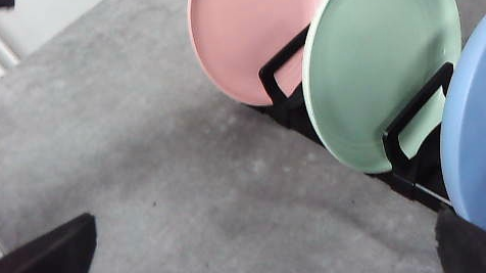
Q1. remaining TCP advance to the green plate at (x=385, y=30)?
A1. 326mm.

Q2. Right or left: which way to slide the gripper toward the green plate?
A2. Right.

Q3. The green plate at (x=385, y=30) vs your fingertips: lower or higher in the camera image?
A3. Higher.

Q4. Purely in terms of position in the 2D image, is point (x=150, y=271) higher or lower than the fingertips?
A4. Lower.

